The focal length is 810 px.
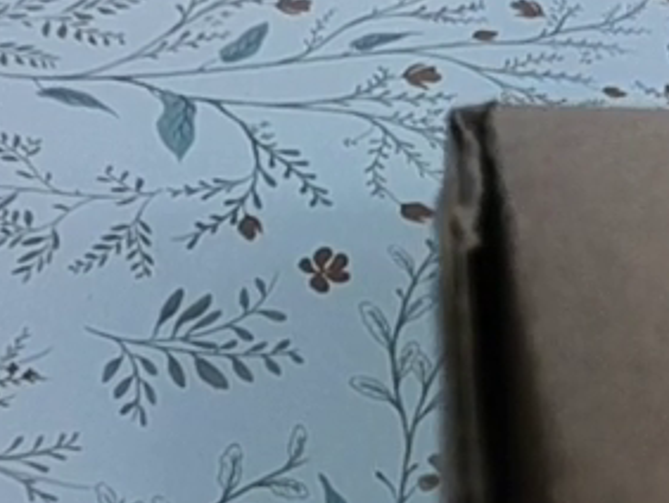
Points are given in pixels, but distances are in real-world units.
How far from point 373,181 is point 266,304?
0.063 metres

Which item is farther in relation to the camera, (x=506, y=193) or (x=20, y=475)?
(x=20, y=475)

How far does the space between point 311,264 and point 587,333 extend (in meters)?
0.214

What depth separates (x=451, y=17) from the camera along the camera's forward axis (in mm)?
349

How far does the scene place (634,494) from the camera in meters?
0.042

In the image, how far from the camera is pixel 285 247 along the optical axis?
0.875 ft

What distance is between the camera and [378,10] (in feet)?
1.153

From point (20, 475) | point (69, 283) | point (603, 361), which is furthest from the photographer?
point (69, 283)

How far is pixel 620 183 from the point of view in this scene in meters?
0.060

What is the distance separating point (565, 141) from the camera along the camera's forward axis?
0.064 m

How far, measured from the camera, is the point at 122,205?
11.02 inches

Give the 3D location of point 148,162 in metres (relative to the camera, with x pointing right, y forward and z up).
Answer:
(-0.069, 0.292, 0.033)

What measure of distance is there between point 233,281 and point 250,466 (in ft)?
0.210

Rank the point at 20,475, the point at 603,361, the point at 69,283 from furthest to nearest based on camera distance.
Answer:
the point at 69,283, the point at 20,475, the point at 603,361

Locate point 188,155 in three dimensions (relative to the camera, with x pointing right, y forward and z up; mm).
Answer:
(-54, 294, 35)

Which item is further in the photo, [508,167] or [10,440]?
[10,440]

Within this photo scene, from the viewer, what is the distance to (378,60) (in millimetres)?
328

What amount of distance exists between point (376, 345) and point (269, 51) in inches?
5.89

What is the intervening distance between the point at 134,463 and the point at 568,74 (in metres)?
0.230

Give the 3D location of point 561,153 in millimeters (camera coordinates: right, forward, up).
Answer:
(18, 63, 8)

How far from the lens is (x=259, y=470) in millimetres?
217

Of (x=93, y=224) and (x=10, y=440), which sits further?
(x=93, y=224)

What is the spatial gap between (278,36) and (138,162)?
0.290 ft
